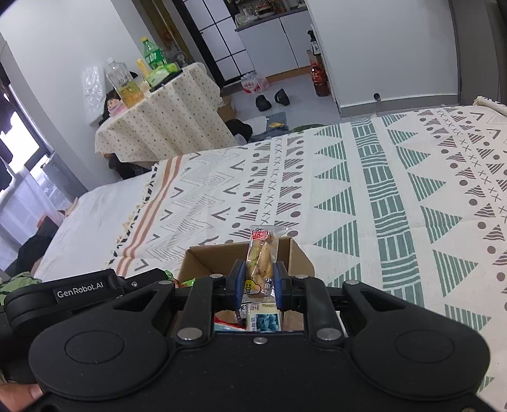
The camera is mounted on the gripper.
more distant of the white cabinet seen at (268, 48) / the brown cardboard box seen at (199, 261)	The white cabinet
